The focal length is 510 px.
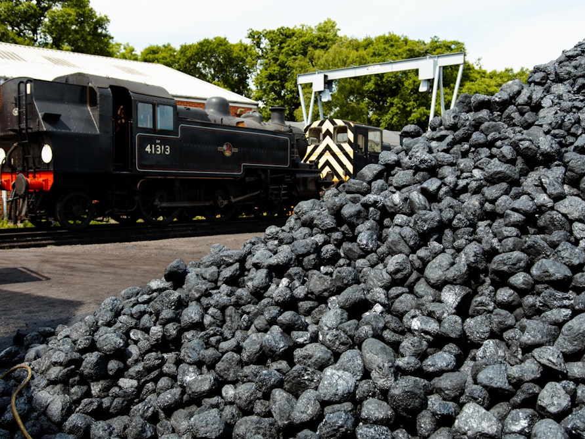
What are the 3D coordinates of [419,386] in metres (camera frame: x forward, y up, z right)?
(3.43, -1.13, 0.86)

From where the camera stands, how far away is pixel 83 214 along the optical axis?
11400 mm

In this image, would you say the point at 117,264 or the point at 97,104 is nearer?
the point at 117,264

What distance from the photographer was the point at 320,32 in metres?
44.4

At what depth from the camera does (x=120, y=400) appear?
3.94 meters

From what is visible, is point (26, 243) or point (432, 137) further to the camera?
point (26, 243)

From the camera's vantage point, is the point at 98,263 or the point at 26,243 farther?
the point at 26,243

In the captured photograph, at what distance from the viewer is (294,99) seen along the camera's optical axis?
1609 inches

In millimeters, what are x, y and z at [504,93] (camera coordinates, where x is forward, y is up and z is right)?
(5854, 1453, 2450)

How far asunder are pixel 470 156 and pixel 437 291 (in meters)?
1.79

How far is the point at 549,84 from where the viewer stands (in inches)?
240

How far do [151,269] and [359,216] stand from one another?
159 inches

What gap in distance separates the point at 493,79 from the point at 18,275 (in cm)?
5236

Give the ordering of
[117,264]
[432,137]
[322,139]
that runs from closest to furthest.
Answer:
[432,137] → [117,264] → [322,139]

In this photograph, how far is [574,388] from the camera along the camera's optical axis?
3213 millimetres

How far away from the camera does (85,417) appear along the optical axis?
3708 millimetres

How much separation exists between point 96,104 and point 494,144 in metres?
8.81

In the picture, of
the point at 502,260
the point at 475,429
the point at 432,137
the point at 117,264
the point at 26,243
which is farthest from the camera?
the point at 26,243

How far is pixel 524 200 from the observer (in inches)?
177

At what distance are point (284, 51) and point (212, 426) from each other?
41.8 meters

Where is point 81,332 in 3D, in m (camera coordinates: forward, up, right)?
(4.40, -0.98, -1.82)

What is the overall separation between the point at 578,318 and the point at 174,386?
10.0 ft

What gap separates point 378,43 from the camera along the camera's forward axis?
45.6 metres
